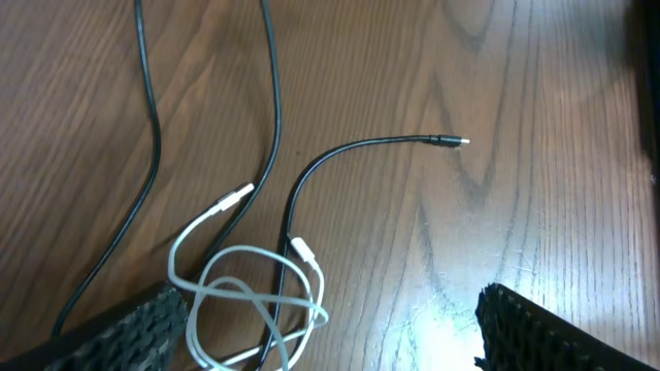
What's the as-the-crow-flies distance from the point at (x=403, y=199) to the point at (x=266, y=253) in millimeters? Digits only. 108
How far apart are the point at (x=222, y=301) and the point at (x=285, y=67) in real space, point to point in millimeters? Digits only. 184
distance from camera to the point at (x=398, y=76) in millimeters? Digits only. 282
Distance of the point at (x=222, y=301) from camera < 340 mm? Yes
